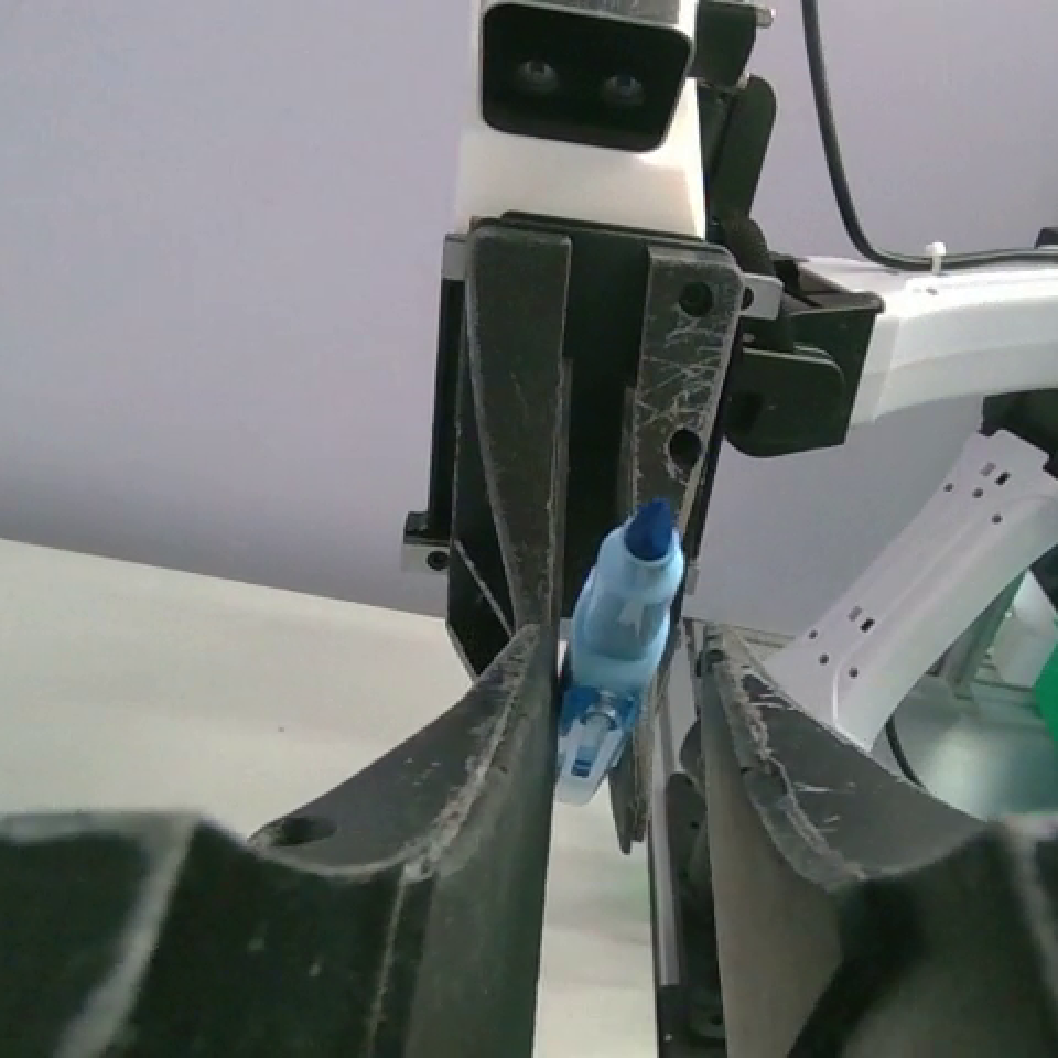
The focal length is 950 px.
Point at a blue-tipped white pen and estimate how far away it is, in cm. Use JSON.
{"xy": [618, 622], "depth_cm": 12.7}
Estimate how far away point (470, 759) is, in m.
0.092
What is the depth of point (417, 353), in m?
0.737
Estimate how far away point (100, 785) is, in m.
0.552
